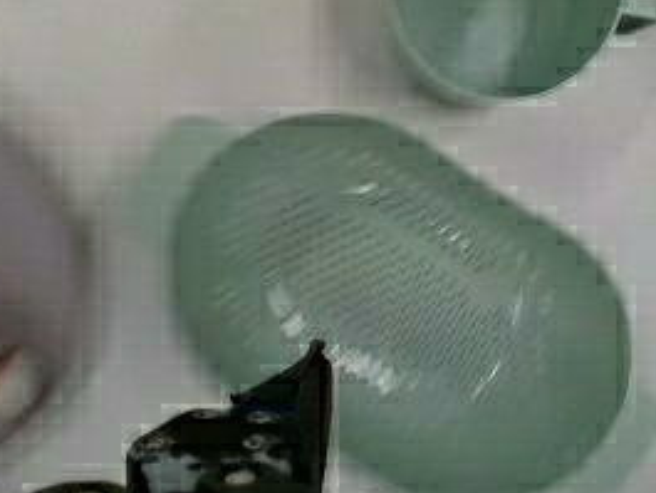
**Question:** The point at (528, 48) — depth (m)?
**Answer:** Around 0.441 m.

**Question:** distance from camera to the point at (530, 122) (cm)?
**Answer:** Around 44.7 cm.

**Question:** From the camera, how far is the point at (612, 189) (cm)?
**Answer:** Around 44.0 cm.

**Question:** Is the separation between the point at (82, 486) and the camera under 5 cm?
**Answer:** No.

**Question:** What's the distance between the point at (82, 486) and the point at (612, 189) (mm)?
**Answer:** Around 401 mm.

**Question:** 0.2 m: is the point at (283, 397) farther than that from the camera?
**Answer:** No.

